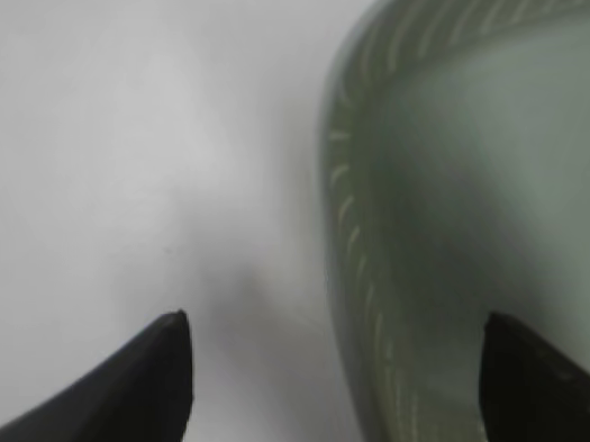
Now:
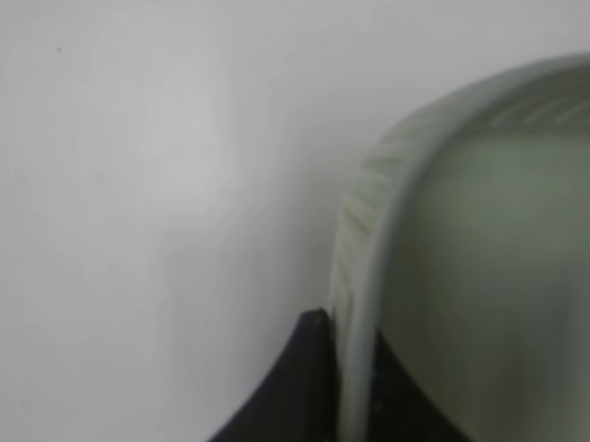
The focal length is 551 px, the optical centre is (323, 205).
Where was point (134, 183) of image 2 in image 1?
[80, 275]
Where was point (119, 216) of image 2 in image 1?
[72, 319]
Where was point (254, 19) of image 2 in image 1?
[183, 36]
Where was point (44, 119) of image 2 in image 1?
out of view
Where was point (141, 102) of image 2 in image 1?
[64, 174]
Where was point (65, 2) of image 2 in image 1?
out of view
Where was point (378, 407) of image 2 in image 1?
on the gripper
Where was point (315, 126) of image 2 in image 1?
[290, 154]
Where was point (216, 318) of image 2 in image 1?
[220, 414]
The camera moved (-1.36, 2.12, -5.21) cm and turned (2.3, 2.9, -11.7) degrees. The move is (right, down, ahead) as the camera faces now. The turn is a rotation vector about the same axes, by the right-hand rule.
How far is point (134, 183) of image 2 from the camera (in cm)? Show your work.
Same point in image 1: (80, 275)
Lens distortion: small
Without the rotation = (80, 275) rotated by (-2.3, -2.9, 11.7) degrees = (33, 244)
Disparity in x = 33 − 134 = -101 px
Pixels from centre = 33 − 323 = -290 px
Depth = (focal length × move right − pixels from centre × move ahead) ÷ disparity = (551 × (-1.36) − (-290) × (-5.21)) ÷ (-101) = (-749.36 − 1510.9) ÷ (-101) = -2260.26 ÷ (-101) = 22.4 cm
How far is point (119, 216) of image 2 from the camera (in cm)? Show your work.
Same point in image 1: (72, 319)
Lens distortion: small
Without the rotation = (72, 319) rotated by (-2.3, -2.9, 11.7) degrees = (15, 287)
Disparity in x = 15 − 119 = -104 px
Pixels from centre = 15 − 323 = -308 px
Depth = (focal length × move right − pixels from centre × move ahead) ÷ disparity = (551 × (-1.36) − (-308) × (-5.21)) ÷ (-104) = (-749.36 − 1604.68) ÷ (-104) = -2354.04 ÷ (-104) = 22.6 cm
